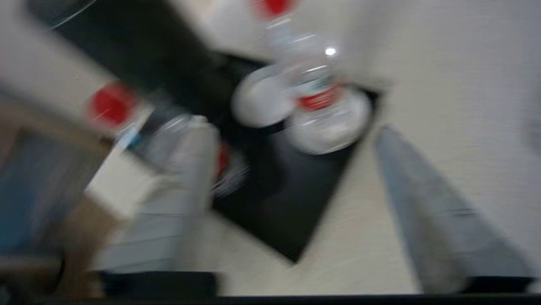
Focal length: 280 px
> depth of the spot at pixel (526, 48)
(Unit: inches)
12.8 inches
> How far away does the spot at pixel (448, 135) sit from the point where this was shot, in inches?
12.8 inches
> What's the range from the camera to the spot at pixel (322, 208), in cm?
34.6 centimeters
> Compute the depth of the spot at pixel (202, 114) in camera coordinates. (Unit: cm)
41.4 centimeters
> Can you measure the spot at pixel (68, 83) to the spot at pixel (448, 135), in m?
1.450 meters
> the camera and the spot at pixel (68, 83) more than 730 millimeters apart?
yes
